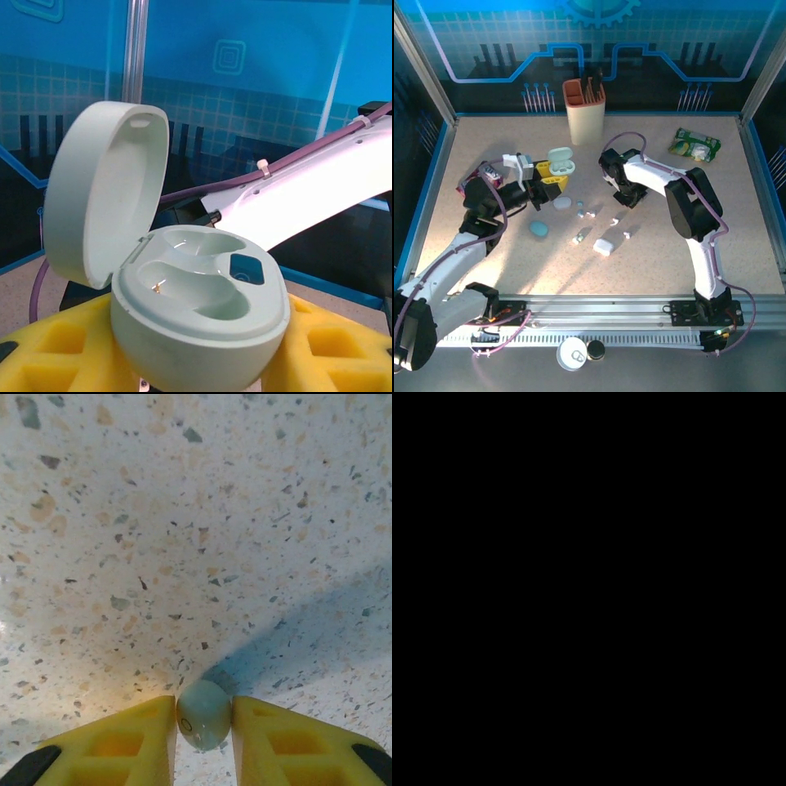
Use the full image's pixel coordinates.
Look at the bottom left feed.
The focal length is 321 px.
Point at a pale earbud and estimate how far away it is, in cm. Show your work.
Pixel: (202, 712)
Endpoints: (204, 680), (204, 750)
Span in pixels = 750 - 680 = 70 px
True span ≈ 1.9 cm
Distance from the camera = focal length × true span / span in pixels = 321 × 1.9 / 70 = 8.7 cm
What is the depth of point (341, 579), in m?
0.092
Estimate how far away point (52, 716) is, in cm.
8.5
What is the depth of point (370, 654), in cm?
11.5
